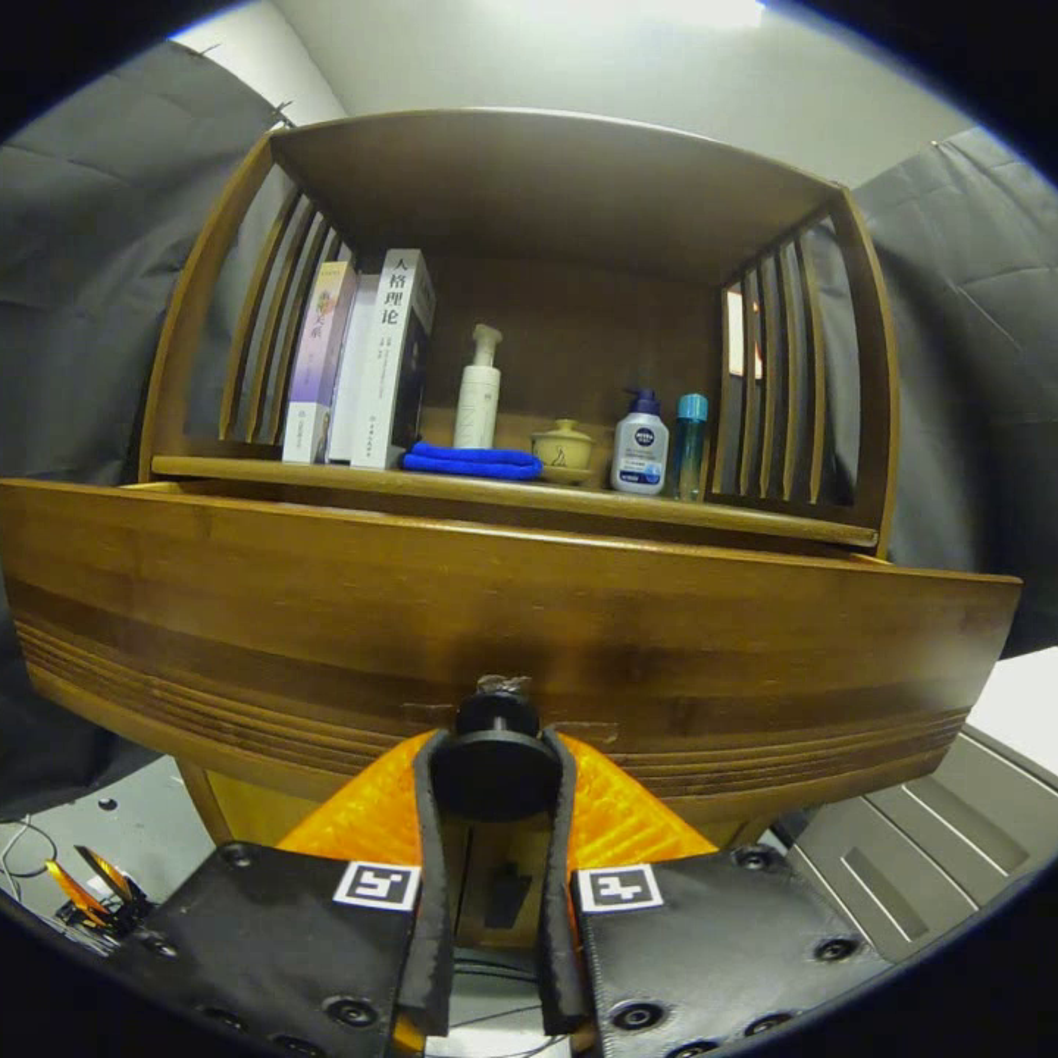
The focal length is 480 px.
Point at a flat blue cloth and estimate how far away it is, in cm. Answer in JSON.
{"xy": [472, 462], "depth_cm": 45.1}
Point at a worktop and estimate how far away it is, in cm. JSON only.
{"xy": [262, 470], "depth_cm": 27.5}
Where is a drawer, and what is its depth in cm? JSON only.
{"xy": [291, 617], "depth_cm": 16.8}
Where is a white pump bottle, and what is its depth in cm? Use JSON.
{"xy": [478, 390], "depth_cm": 49.6}
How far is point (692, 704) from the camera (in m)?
0.175
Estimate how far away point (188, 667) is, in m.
0.172
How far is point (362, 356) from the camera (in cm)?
42.8
